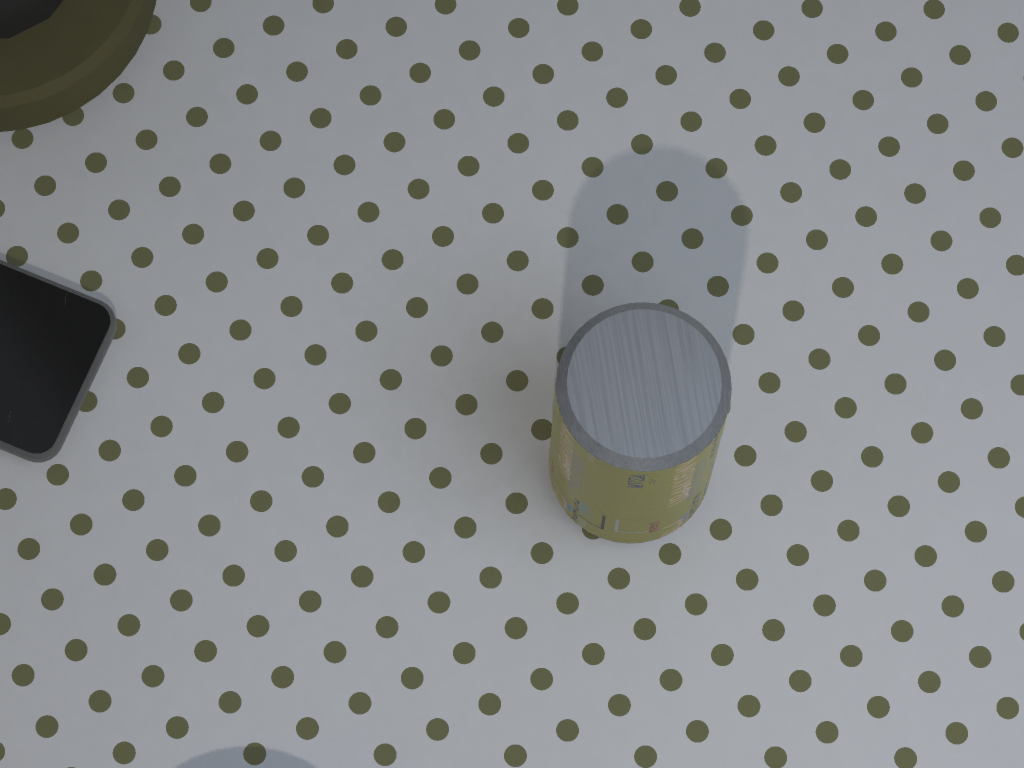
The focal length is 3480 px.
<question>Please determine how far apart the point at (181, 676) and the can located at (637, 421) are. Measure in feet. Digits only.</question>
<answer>0.7</answer>
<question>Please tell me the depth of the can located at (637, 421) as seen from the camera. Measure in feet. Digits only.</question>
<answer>4.3</answer>
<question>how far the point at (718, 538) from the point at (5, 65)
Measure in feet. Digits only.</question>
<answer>1.1</answer>
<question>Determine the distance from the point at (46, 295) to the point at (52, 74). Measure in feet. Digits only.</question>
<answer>0.3</answer>
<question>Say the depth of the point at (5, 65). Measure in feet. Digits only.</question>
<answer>4.7</answer>
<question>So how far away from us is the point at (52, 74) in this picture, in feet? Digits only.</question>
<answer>4.7</answer>
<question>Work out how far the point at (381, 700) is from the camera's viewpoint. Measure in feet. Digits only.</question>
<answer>4.6</answer>
